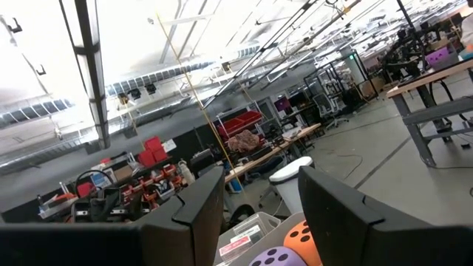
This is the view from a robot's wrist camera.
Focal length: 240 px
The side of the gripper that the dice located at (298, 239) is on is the right.
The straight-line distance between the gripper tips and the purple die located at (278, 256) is 313 millimetres.
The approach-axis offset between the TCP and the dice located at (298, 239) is 204 millimetres.
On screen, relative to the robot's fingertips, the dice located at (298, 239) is lower.
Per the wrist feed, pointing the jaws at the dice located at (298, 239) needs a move down.
